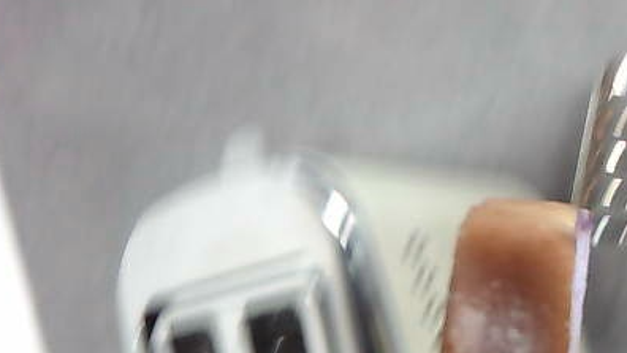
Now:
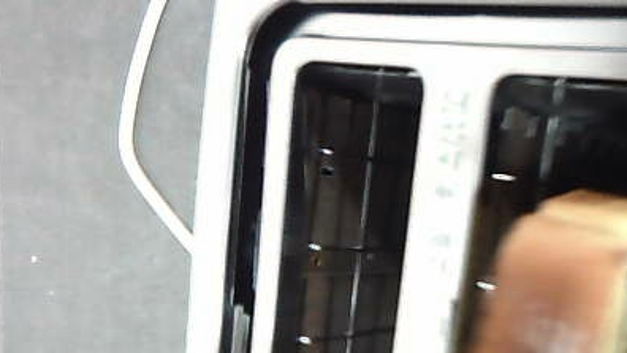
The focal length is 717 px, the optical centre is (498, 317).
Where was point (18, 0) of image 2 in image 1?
[43, 324]
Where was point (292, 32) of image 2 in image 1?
[154, 320]
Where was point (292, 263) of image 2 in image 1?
out of view
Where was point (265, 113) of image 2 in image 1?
out of view
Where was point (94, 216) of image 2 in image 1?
out of view
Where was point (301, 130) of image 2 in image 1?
out of view
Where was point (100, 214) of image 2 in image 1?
out of view
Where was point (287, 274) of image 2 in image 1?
out of view
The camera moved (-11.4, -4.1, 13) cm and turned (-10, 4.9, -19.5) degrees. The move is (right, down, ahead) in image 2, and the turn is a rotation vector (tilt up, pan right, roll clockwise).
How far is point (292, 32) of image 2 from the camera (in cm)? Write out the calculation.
Same point in image 1: (154, 320)
Lens distortion: small
Corrected for the turn = (154, 320) rotated by (10, -4.9, 19.5) degrees = (107, 57)
Parallax in x = 107 - 292 = -185 px
Pixels from centre = 107 - 498 = -391 px
Depth = (focal length × move right - pixels from centre × move ahead) / parallax = (717 × (-11.4) - (-391) × 13) / (-185) = (-8173.8 - (-5083)) / (-185) = -3090.8 / (-185) = 16.7 cm
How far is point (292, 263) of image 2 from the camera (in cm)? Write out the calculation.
Same point in image 1: out of view, so can't triangulate
Depth by eye ≈ 18.6 cm
